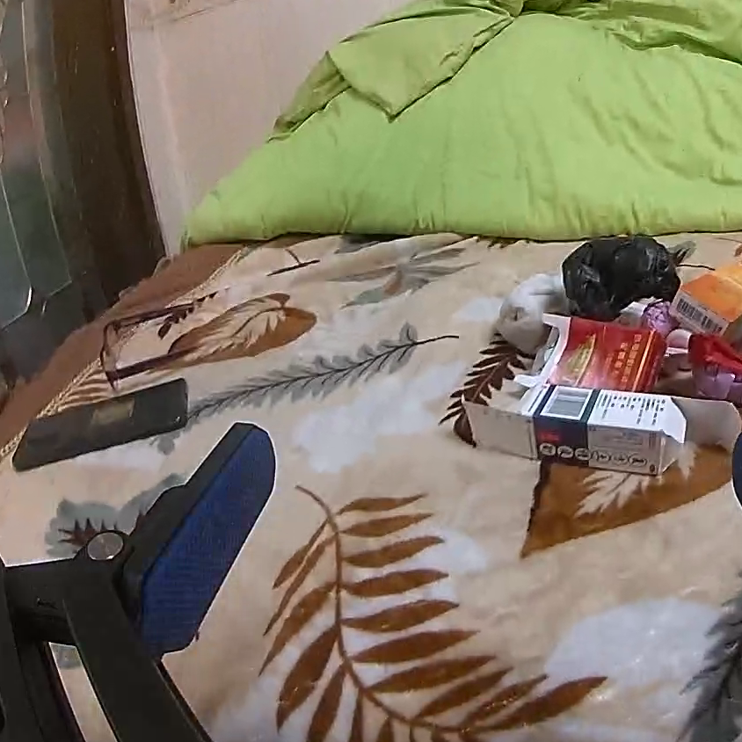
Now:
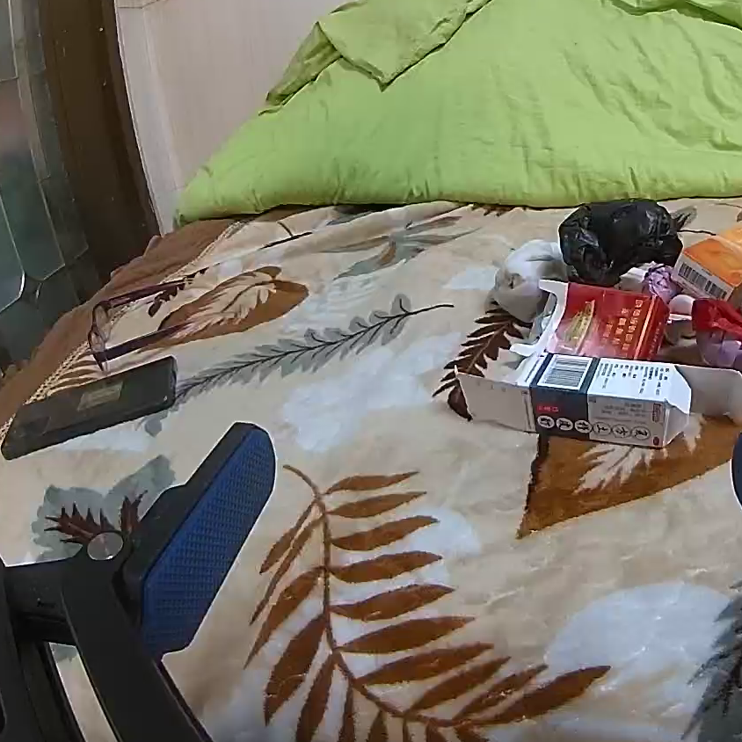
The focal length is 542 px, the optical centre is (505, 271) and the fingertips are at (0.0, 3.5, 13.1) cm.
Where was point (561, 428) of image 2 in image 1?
[562, 455]
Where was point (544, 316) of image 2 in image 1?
[547, 348]
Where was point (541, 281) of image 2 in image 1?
[544, 315]
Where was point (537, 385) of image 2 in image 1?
[540, 415]
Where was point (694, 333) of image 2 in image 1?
[690, 366]
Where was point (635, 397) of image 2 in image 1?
[632, 427]
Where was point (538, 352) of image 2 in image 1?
[541, 383]
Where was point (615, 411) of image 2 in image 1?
[614, 440]
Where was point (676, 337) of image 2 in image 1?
[673, 369]
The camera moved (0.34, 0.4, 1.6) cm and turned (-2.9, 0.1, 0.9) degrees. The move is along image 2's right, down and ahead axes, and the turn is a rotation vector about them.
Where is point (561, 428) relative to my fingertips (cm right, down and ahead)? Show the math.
In image 1: (562, 455)
Lens distortion: small
Corrected for the turn = (562, 455) rotated by (2.9, -0.1, -0.9) degrees = (563, 424)
Parallax in y = 424 − 428 = -4 px, too small to triangulate
Depth ≈ 27.2 cm
Right of the camera ≈ 2.9 cm
Down from the camera ≈ 8.2 cm
Offset = (right, down, depth) − fingertips = (2.9, 8.2, 27.2) − (0.0, 3.5, 13.1) = (2.9, 4.7, 14.1) cm
Between the fingers? no
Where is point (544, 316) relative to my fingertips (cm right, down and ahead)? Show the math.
In image 1: (547, 348)
Lens distortion: small
Corrected for the turn = (547, 348) rotated by (2.9, -0.1, -0.9) degrees = (547, 320)
Parallax in y = 320 − 316 = 4 px, too small to triangulate
Depth ≈ 35.6 cm
Right of the camera = (x − centre x) × depth ÷ focal length = (544 − 505) × 35.6 ÷ 542 = 2.6 cm
Down from the camera = (y − centre y) × depth ÷ focal length = (316 − 271) × 35.6 ÷ 542 = 3.0 cm
Offset = (right, down, depth) − fingertips = (2.6, 3.0, 35.6) − (0.0, 3.5, 13.1) = (2.6, -0.5, 22.5) cm
Between the fingers? no
